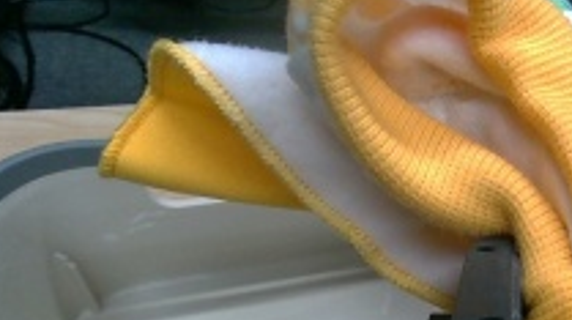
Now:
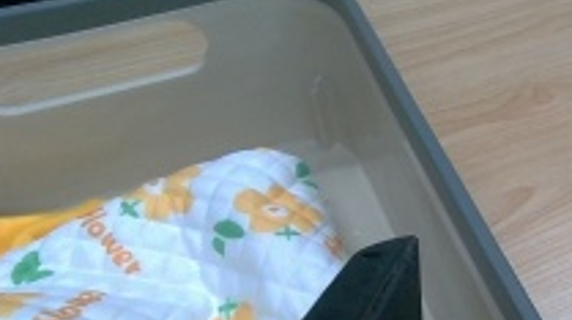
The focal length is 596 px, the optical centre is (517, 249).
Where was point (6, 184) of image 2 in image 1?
[149, 258]
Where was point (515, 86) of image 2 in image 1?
hidden
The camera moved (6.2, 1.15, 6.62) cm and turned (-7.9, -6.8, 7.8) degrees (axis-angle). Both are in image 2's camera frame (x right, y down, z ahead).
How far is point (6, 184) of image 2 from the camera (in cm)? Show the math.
Match in image 1: (149, 258)
Lens distortion: too large to triangulate
Depth by eye: about 23.6 cm
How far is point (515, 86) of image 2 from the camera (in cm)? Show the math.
Match in image 1: hidden, so can't triangulate
Depth by eye: about 32.8 cm
